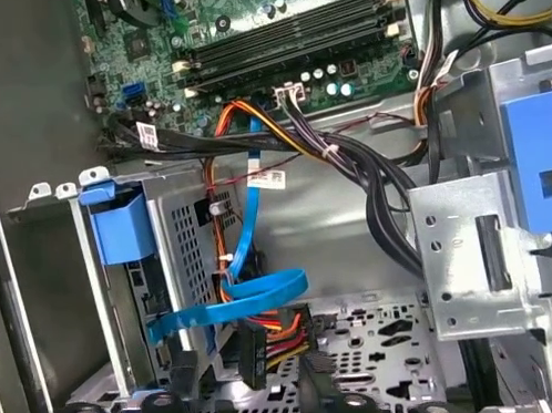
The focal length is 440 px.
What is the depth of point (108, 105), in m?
0.367
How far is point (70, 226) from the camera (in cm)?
31.3
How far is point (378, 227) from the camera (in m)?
0.216
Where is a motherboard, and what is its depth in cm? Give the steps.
Position in the image: (198, 19)
Edge pixels: (81, 32), (412, 32)
Apparent size = 412 − 81 = 331 px
Actual size ≈ 25.7 cm
Depth = focal length × actual size / apparent size = 440 × 25.7 / 331 = 34.2 cm
